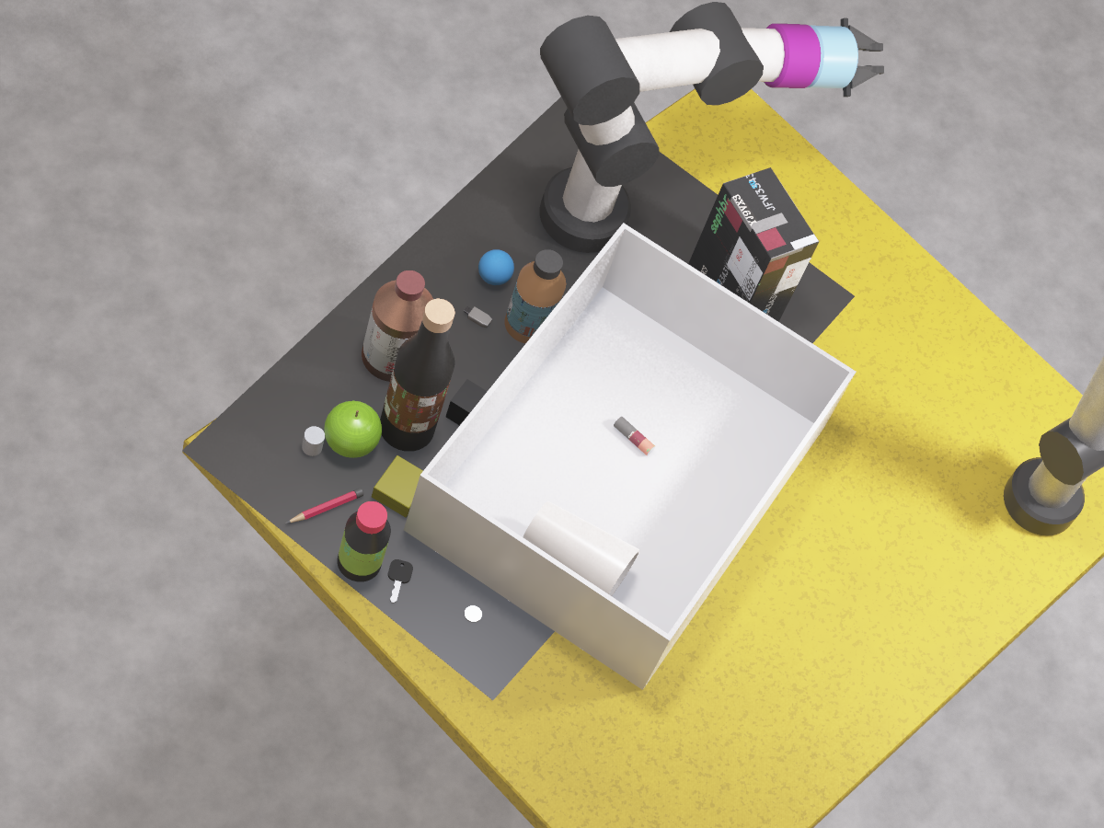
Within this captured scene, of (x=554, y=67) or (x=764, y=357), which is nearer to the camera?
(x=554, y=67)

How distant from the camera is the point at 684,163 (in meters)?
2.879

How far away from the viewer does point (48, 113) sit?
3.870 m

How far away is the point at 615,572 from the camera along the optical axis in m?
2.507

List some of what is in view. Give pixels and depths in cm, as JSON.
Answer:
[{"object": "bottle", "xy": [535, 295], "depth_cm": 263.1}]

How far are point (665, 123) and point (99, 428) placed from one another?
3.692ft

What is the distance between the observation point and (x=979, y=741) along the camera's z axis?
142.68 inches

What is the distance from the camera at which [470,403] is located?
2.614 meters

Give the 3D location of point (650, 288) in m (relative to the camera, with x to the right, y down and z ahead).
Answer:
(0.110, -0.139, 2.714)

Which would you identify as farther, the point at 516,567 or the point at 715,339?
the point at 715,339

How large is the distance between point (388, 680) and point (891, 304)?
103.9 centimetres

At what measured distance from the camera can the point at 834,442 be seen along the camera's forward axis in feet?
8.927

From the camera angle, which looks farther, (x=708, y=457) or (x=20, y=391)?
(x=20, y=391)

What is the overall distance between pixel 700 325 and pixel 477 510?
40.3 centimetres

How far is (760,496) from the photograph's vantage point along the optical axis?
266.3 centimetres

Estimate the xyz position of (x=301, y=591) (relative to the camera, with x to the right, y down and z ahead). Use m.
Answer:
(-0.362, 0.256, 3.534)

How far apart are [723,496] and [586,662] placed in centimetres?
26.0

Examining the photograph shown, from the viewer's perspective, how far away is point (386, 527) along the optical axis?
8.079 feet
